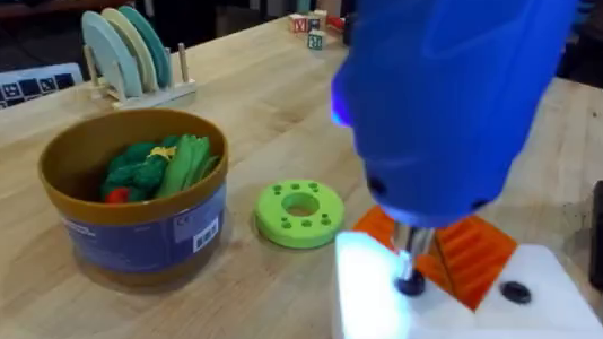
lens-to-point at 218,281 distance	0.351 m
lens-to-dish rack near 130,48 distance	0.540 m
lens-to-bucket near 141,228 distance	0.289 m
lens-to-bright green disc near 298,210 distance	0.425 m
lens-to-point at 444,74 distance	0.103 m
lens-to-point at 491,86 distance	0.102 m
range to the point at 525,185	0.505 m
